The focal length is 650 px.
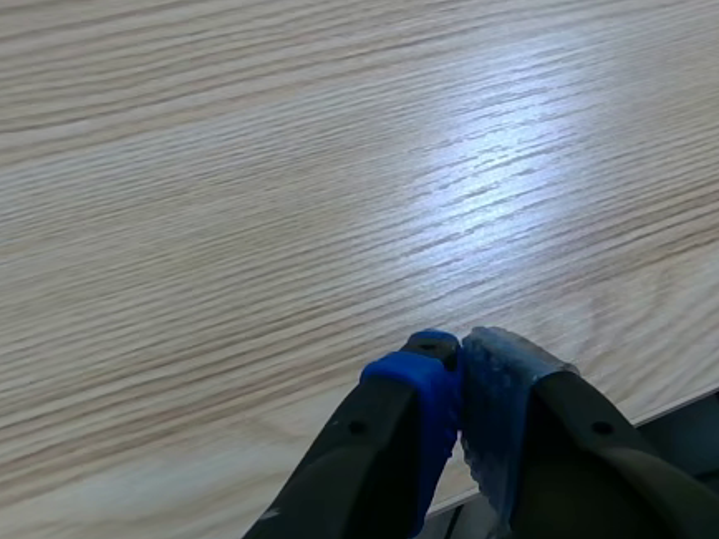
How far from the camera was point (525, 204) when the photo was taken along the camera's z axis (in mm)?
180

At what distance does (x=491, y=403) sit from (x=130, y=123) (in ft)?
0.428

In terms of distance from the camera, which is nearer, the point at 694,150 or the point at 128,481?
the point at 128,481

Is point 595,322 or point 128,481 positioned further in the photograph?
point 595,322

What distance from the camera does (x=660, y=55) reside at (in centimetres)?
20.8

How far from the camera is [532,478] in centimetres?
9.6

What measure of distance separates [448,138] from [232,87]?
0.205 feet

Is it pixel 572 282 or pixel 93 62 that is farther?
pixel 93 62

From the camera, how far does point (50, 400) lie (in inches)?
5.89

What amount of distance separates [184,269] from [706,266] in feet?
0.456

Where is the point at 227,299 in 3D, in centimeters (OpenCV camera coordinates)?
(-3.2, 0.8, 16.3)

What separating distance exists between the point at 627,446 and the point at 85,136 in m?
0.159

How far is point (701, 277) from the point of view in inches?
6.77

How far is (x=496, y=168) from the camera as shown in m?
0.185

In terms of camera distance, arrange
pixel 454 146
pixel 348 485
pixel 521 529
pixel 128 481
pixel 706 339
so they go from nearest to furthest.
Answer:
pixel 348 485 → pixel 521 529 → pixel 128 481 → pixel 706 339 → pixel 454 146

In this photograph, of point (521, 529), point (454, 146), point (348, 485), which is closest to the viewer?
point (348, 485)

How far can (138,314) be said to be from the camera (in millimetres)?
160

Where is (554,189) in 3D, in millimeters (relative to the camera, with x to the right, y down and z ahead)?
(55, -22, 182)

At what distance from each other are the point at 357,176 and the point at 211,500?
91 mm

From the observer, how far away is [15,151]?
0.587 feet

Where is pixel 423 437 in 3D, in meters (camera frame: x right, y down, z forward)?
(0.010, 0.027, 0.103)

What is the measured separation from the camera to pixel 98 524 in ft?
0.453

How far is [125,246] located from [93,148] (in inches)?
1.23
